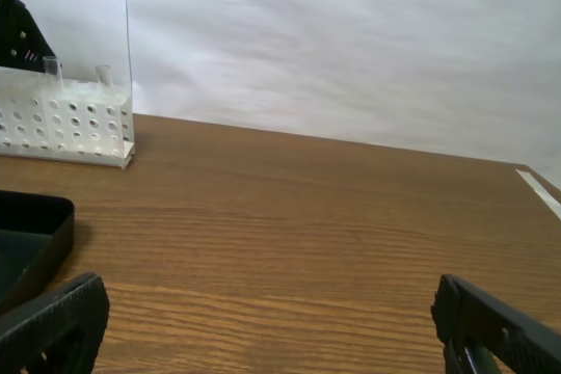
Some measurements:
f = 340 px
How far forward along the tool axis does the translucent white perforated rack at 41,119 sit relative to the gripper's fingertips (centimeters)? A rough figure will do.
30 cm along the approach axis.
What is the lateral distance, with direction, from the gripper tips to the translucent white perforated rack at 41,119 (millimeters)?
302 mm to the left, approximately.
